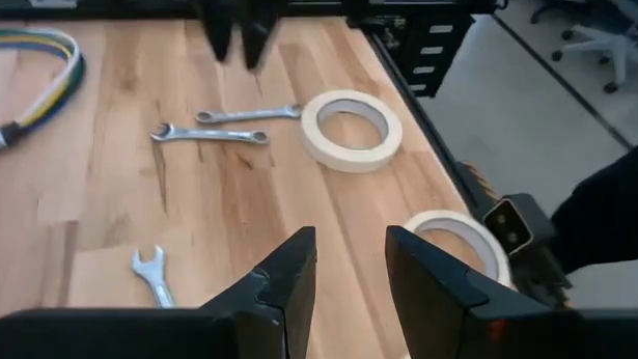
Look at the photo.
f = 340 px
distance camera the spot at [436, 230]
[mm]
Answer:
It's about 322 mm away.
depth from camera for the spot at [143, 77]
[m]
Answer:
The depth is 0.405 m.
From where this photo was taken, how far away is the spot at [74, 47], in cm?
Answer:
Estimated at 40.2 cm.
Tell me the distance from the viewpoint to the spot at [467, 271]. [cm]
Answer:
Estimated at 7.2 cm.
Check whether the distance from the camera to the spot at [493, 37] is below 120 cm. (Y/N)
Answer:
N
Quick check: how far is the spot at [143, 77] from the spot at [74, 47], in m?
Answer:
I get 0.088 m.
